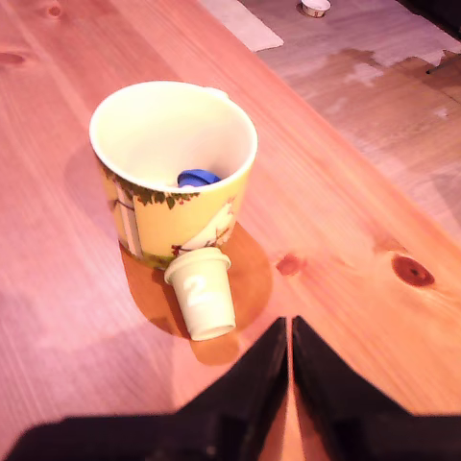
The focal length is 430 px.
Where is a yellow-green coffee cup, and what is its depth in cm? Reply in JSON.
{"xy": [174, 172], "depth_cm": 28.0}
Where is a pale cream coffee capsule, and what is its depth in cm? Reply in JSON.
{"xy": [202, 292], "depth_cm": 22.1}
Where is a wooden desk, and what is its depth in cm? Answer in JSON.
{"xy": [363, 239], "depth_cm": 30.0}
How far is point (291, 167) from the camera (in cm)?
33.0
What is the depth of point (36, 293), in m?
0.236
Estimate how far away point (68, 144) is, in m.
0.305
